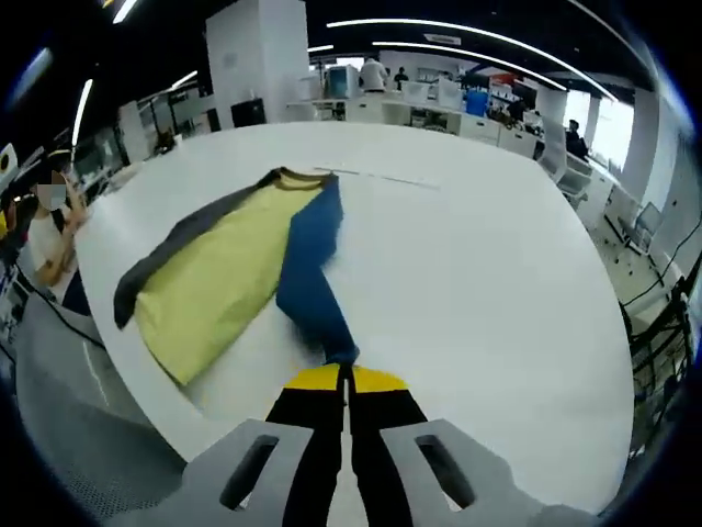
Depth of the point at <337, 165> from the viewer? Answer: approximately 53.6 cm
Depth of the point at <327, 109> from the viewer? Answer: approximately 362.2 cm
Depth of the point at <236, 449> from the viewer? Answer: approximately 4.6 cm
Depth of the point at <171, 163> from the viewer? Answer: approximately 85.2 cm
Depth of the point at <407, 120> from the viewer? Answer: approximately 399.2 cm
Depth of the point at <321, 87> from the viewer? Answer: approximately 209.6 cm
